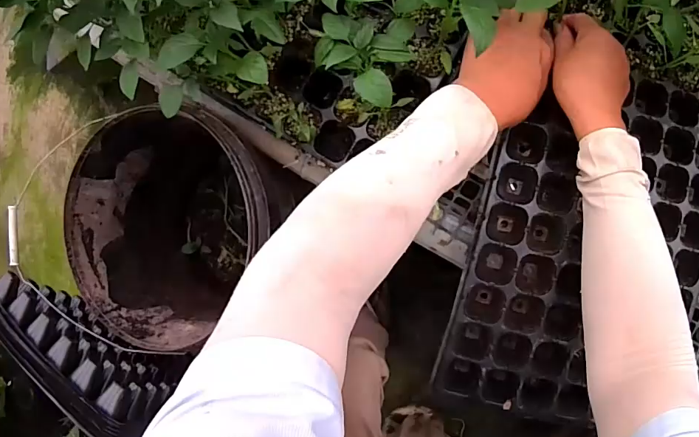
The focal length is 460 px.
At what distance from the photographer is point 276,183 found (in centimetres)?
52.0

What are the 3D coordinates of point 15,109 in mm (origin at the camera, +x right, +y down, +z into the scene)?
(-1052, -296, 1096)

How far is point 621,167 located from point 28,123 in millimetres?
1384

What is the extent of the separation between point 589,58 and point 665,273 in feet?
0.647

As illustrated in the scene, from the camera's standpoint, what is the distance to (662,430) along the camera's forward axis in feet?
0.695

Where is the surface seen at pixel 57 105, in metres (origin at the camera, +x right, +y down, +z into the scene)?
(-0.796, -0.275, 1.011)

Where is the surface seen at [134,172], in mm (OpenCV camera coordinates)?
(-339, -63, 655)

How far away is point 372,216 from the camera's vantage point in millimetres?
288

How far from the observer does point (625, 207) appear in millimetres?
307

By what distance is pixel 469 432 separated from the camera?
0.792 meters

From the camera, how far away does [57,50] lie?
0.770m

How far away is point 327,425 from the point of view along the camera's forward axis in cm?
21.5

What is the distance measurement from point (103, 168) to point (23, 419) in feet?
4.183

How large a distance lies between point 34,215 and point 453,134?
1.183 metres

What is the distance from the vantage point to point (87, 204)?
0.591m

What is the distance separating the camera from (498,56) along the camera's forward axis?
1.196 feet
